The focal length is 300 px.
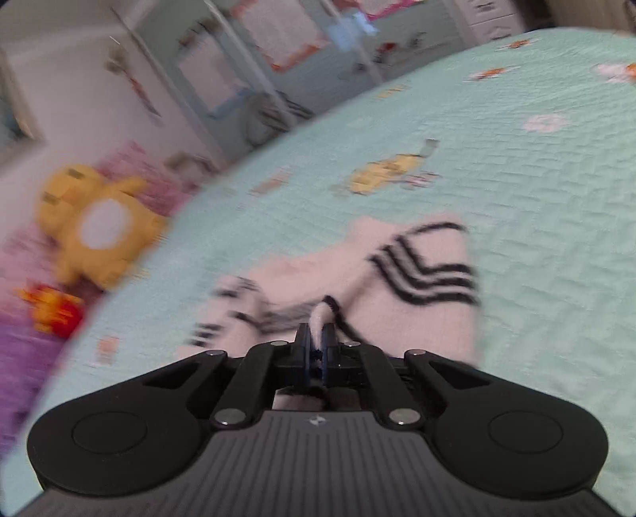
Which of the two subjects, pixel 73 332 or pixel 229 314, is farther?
pixel 73 332

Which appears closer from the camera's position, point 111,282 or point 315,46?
point 111,282

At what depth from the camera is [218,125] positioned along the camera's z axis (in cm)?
203.1

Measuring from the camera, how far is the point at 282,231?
364 mm

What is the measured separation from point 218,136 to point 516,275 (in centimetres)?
236.6

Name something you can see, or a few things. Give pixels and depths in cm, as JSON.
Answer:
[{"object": "yellow plush toy", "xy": [95, 222], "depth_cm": 89.6}, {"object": "sweater", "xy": [421, 254], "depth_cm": 14.7}]

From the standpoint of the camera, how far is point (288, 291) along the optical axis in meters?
0.199

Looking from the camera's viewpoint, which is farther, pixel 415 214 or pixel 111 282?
pixel 111 282

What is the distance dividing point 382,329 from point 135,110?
86.81 inches

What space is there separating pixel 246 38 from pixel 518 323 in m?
2.193

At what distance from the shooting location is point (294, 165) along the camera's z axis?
61.0 centimetres

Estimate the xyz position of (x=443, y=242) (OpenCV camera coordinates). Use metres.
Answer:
(0.066, -0.009, 0.149)

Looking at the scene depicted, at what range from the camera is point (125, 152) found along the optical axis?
1309 millimetres

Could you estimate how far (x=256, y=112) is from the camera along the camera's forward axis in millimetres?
1930

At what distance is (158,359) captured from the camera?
0.298m

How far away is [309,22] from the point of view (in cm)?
143.9

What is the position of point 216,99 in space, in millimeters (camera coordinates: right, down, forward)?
(-767, -1200, 1892)

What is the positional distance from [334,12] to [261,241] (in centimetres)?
181.4
